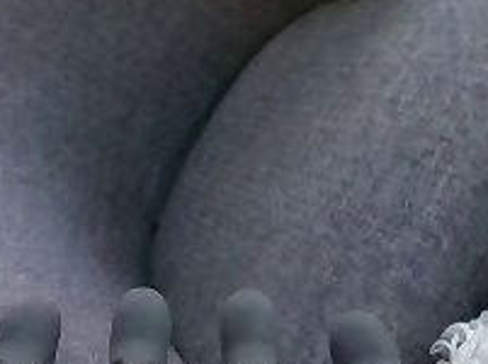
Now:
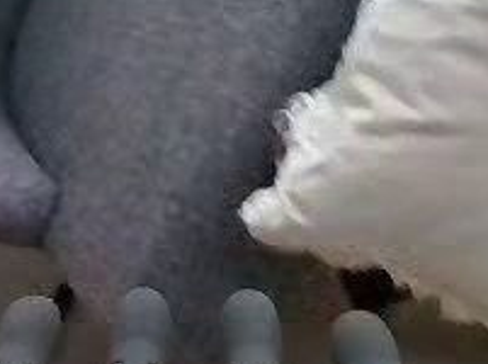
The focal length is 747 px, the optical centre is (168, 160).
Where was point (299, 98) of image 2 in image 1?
[459, 329]
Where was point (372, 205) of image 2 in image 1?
out of view
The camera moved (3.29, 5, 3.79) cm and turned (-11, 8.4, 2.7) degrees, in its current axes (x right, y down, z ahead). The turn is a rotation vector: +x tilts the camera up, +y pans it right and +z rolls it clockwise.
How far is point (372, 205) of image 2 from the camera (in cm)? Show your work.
Match in image 1: out of view, so can't triangulate
Depth ≈ 48.5 cm
